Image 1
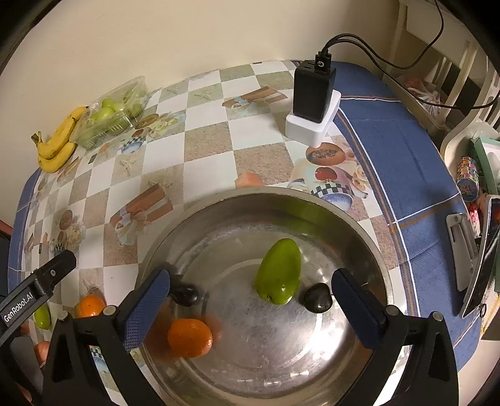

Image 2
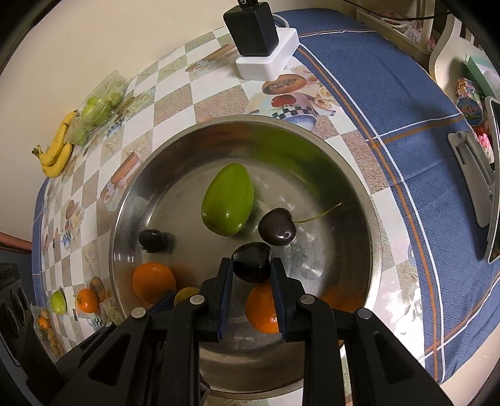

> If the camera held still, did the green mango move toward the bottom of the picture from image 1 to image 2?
no
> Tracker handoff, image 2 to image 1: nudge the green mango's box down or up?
down
